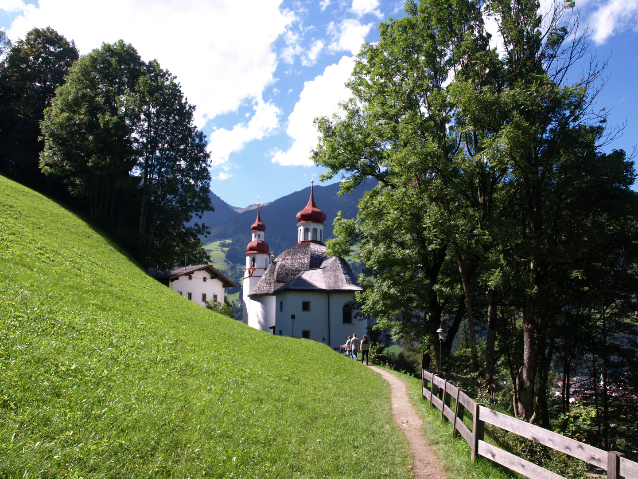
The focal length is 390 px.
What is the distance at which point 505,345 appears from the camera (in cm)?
2002

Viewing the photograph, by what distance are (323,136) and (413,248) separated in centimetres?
734

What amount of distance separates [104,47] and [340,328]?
31369 millimetres

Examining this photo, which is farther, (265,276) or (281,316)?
(265,276)

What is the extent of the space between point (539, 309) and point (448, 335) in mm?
5299

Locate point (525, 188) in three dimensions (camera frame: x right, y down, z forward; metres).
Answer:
(7.44, -1.83, 14.12)

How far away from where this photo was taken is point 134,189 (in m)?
31.3

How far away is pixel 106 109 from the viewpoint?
30312 mm

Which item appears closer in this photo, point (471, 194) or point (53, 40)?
point (471, 194)

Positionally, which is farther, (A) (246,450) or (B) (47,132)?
(B) (47,132)

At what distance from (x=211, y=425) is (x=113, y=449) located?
5.57 ft

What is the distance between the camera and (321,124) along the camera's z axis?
2048 centimetres

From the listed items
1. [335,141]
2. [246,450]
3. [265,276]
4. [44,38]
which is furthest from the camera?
[265,276]

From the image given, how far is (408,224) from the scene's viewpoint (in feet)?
49.0

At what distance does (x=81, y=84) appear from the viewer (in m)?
30.2

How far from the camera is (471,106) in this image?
13.6 meters

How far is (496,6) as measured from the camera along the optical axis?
14.6 meters

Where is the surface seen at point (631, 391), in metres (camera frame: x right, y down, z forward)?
(16.49, 8.01, 20.66)

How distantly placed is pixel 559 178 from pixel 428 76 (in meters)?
6.82

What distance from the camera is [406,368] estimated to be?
107 ft

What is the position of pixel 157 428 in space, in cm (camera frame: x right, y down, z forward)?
(-224, 263, 544)

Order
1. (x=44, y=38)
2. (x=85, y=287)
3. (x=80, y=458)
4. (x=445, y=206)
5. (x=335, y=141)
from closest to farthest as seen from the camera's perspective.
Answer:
1. (x=80, y=458)
2. (x=85, y=287)
3. (x=445, y=206)
4. (x=335, y=141)
5. (x=44, y=38)

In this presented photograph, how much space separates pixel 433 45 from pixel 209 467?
17.0 metres
